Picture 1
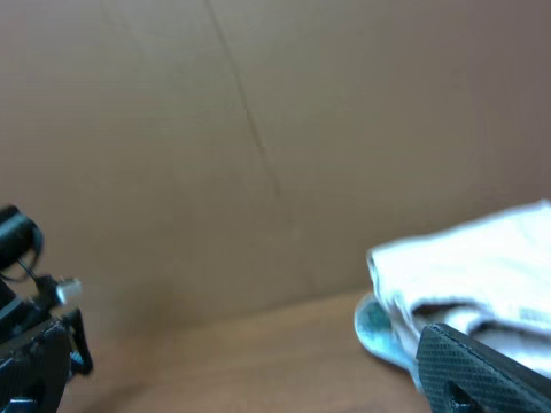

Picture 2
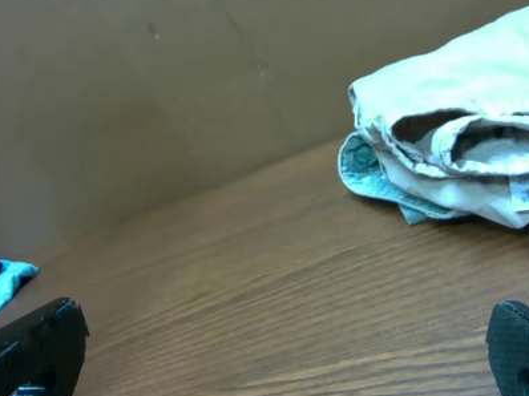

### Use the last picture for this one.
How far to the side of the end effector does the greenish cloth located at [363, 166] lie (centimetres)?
8.4 centimeters to the right or so.

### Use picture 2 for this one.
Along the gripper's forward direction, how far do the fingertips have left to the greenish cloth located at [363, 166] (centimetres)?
Around 37.0 centimeters forward.

